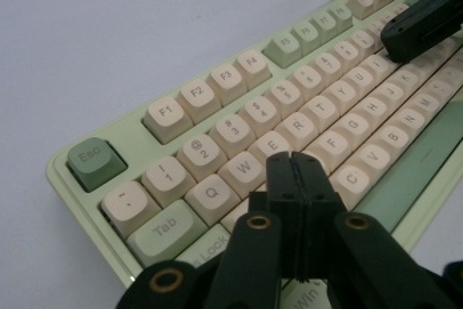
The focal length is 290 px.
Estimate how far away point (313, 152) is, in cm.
14.3
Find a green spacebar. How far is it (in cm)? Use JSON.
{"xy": [391, 196], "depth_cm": 13.4}
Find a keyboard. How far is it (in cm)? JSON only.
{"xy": [154, 179], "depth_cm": 12.2}
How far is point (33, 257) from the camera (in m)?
0.134
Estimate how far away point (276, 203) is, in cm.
7.2
